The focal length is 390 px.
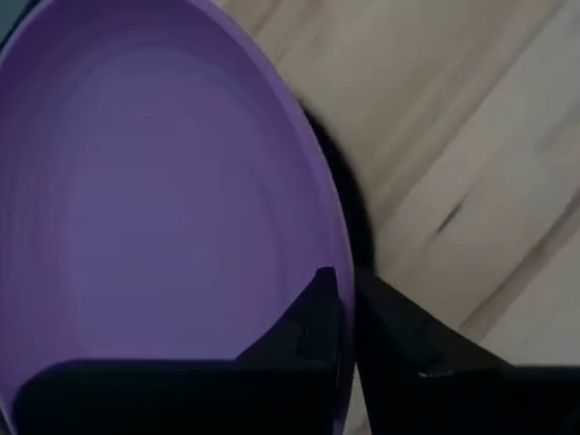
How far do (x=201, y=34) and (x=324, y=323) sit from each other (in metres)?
0.10

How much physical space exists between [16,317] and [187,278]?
8.6 cm

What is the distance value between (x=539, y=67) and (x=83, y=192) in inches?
8.32

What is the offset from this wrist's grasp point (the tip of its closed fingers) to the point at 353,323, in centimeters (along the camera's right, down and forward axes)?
(-0.3, 0.4, -1.9)

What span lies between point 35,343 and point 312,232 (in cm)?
13.7

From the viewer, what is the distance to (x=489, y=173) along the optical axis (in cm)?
18.0

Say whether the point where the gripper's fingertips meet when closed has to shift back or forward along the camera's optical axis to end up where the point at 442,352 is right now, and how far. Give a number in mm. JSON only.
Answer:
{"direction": "back", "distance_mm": 49}

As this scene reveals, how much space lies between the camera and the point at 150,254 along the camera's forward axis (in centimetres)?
15.4

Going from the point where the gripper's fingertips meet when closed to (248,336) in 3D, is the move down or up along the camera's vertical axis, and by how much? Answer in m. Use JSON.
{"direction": "down", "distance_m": 0.020}

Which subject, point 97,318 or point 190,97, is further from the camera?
point 97,318

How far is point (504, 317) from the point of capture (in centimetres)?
17.6

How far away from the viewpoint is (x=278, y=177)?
0.396ft

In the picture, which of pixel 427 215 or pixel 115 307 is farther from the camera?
pixel 427 215

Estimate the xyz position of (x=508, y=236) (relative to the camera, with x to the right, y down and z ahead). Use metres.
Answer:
(0.103, 0.009, 0.177)

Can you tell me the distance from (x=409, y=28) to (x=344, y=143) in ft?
0.21

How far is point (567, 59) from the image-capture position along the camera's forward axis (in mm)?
174

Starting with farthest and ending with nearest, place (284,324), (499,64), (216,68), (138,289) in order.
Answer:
(499,64) > (138,289) > (216,68) > (284,324)

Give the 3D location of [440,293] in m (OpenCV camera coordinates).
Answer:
(0.072, 0.036, 0.183)

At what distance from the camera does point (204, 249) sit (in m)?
0.14

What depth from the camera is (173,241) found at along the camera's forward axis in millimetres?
149

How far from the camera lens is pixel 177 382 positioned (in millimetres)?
34

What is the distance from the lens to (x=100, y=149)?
0.522 ft

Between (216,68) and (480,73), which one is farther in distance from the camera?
(480,73)

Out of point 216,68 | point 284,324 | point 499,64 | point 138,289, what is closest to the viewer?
point 284,324

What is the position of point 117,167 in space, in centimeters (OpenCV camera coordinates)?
(-6.7, -2.0, 15.7)

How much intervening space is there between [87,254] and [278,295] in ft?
0.30

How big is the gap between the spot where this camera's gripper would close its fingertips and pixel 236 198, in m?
0.05
